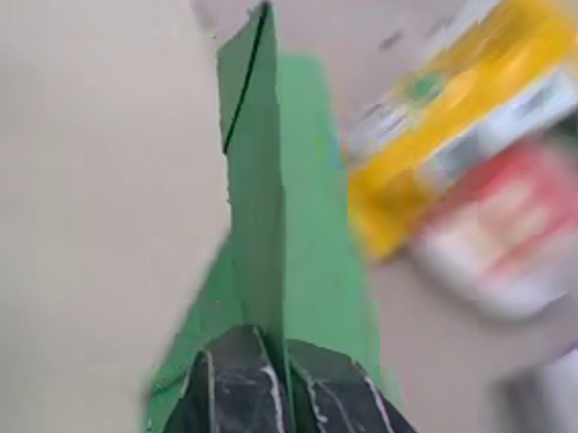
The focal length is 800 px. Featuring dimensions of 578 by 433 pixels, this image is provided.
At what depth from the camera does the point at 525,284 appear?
0.380m

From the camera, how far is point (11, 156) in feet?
0.820

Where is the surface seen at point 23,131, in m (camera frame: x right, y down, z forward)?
(-0.088, -0.028, 0.261)

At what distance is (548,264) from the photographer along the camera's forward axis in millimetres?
388

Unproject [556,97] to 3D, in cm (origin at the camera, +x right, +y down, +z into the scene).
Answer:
(10.7, -4.8, 33.7)

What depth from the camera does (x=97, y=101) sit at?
295 mm

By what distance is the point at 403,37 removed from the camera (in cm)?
53.4

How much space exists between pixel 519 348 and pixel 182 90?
7.28 inches

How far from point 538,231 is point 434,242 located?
0.047 meters

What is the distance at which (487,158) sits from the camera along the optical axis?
0.348 meters

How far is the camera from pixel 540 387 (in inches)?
13.33

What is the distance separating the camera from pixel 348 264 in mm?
121

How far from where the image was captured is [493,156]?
347 mm

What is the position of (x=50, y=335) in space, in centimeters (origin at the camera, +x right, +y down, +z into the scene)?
(-6.6, 3.3, 21.3)
